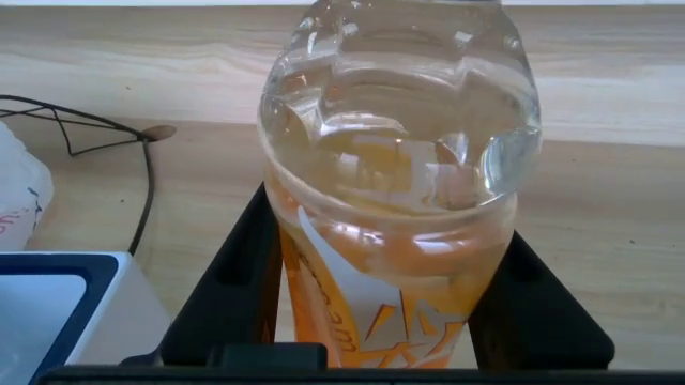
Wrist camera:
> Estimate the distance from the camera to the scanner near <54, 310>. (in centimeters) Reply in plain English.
The depth at the scanner near <54, 310> is 17.2 centimeters.
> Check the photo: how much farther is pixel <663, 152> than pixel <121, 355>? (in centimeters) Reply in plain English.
Relative to the camera, pixel <663, 152> is deeper than pixel <121, 355> by 20.1 centimeters.
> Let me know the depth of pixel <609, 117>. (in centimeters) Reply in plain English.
Pixel <609, 117> is at a depth of 37.8 centimeters.
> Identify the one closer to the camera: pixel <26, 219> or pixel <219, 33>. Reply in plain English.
Comparing pixel <26, 219> and pixel <219, 33>, the smaller distance from the camera belongs to pixel <26, 219>.
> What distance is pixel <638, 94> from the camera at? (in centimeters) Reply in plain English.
Pixel <638, 94> has a depth from the camera of 35.9 centimeters.
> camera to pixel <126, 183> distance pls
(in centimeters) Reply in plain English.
The distance from the camera to pixel <126, 183> is 38.3 centimeters.
